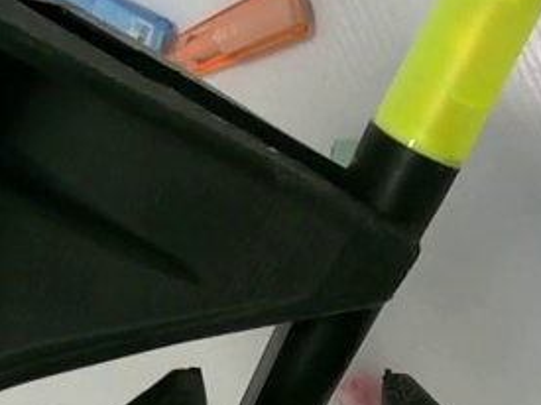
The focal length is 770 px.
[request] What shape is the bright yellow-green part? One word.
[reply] Cylindrical
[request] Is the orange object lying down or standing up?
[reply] It is lying down on the white surface.
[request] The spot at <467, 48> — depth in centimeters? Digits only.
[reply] 11.6
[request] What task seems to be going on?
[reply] A gripper seems to be handling or reaching for small colourful items on a white surface, though the exact task isn't clear.
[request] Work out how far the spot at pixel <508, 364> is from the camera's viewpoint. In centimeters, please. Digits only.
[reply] 35.2
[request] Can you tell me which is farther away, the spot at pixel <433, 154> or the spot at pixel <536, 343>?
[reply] spot at pixel <536, 343>
